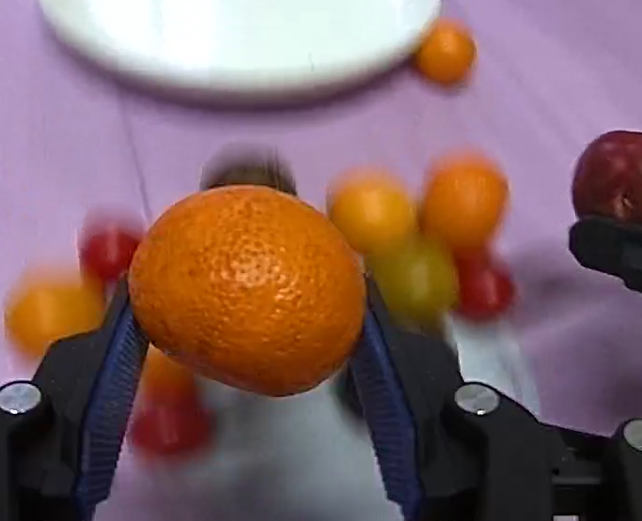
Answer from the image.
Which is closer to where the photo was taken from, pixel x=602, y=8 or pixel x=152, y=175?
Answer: Pixel x=152, y=175
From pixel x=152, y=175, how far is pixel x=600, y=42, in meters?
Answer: Roughly 0.336 m
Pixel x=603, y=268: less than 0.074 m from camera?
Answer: No
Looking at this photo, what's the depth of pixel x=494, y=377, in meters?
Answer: Roughly 0.236 m
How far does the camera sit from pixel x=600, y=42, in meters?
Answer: Roughly 0.377 m
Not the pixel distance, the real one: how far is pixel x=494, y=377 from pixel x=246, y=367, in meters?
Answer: Roughly 0.172 m
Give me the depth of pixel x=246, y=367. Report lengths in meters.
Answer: Roughly 0.091 m
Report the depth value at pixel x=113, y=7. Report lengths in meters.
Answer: Roughly 0.313 m
